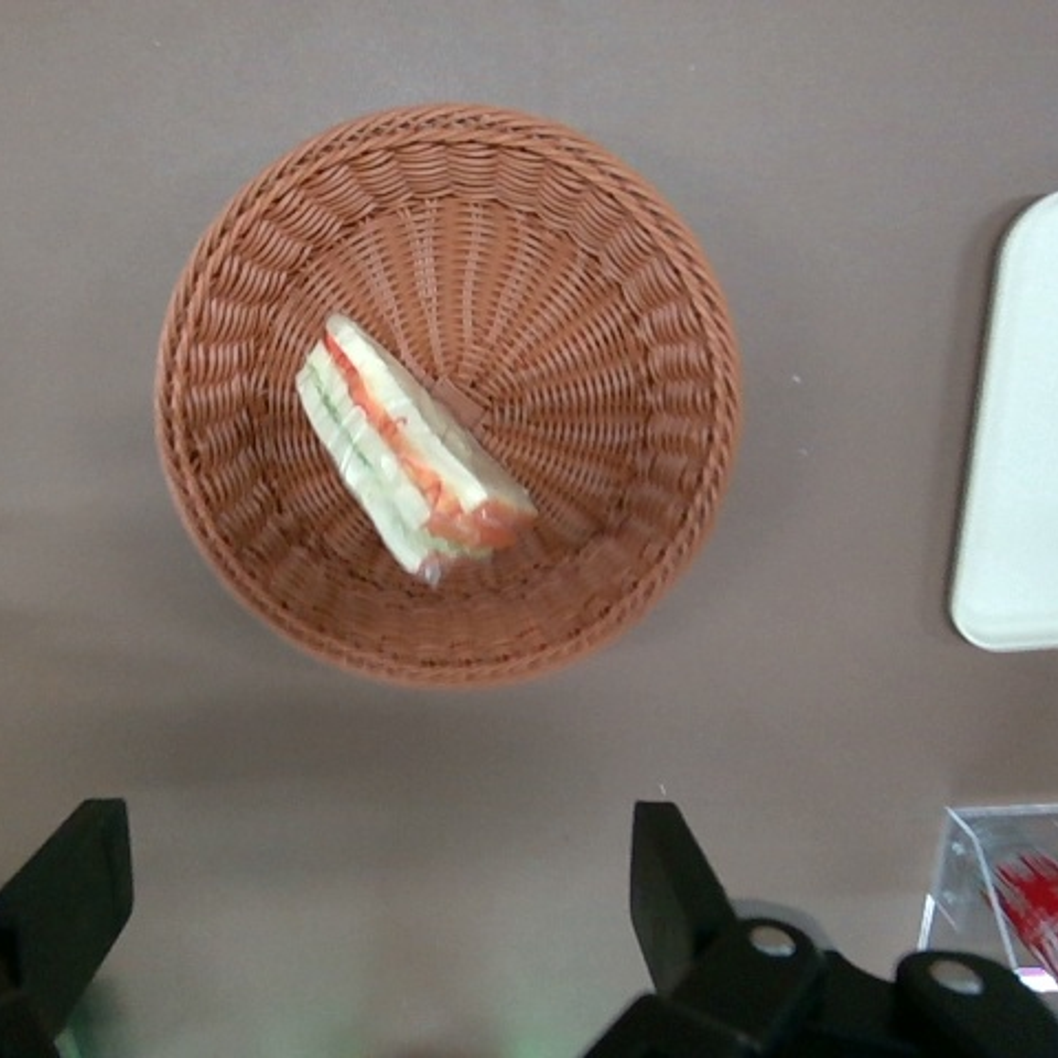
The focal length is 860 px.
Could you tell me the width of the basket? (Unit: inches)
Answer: 11.4 inches
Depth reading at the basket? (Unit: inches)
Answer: 17.6 inches
